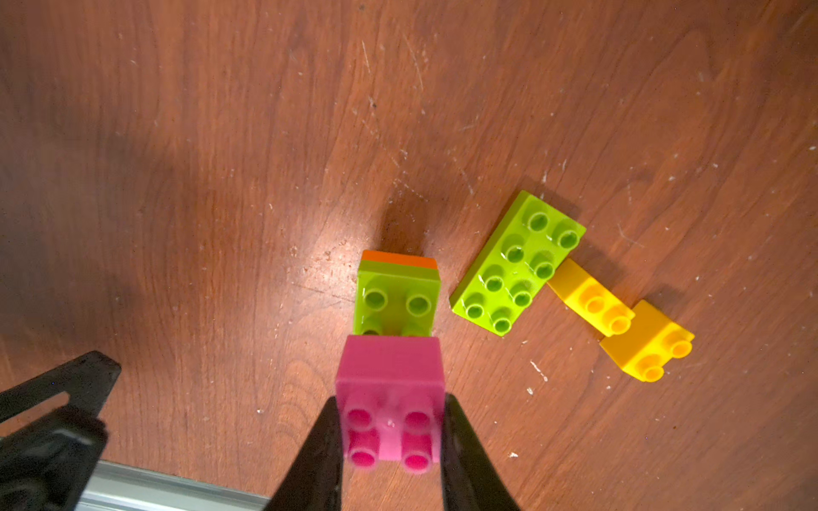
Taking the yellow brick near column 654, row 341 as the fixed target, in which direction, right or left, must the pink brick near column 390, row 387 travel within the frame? Right
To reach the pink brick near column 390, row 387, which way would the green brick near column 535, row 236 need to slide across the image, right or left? Left
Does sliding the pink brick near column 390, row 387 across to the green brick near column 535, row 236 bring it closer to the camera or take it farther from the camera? Farther
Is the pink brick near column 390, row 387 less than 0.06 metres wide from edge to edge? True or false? True
